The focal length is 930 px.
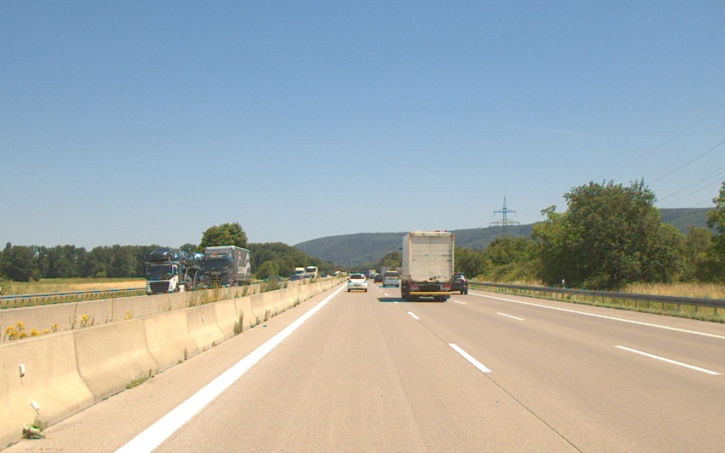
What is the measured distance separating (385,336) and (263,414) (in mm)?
13082

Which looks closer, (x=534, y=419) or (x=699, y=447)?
(x=699, y=447)

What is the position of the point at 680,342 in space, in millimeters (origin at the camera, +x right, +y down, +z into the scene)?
(7667, 2659, 22160)

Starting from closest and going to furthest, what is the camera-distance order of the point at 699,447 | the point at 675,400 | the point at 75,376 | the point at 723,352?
the point at 699,447 → the point at 75,376 → the point at 675,400 → the point at 723,352

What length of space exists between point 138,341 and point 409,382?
4028mm

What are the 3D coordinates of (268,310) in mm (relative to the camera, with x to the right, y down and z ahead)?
(-3261, 2782, 32213)

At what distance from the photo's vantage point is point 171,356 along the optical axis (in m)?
15.1

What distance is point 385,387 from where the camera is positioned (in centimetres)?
1255

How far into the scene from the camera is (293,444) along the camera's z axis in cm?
832

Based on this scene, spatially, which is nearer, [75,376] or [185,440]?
[185,440]

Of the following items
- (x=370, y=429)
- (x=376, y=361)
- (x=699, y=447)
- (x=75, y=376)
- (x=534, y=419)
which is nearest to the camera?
(x=699, y=447)

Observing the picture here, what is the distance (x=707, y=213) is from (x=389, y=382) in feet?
180

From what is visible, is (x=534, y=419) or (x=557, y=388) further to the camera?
(x=557, y=388)

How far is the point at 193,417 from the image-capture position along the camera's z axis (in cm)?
992

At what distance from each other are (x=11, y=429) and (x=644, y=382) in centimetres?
891

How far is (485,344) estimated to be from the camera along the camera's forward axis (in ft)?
66.9

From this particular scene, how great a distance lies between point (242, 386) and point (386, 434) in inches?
169

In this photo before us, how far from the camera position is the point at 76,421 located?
961 centimetres

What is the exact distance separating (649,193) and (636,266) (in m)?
8.30

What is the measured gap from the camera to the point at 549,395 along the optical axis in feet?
38.7

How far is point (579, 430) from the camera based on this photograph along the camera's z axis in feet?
30.1

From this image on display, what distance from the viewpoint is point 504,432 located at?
354 inches

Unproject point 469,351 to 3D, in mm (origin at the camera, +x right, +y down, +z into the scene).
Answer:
(2163, 2402, 18574)
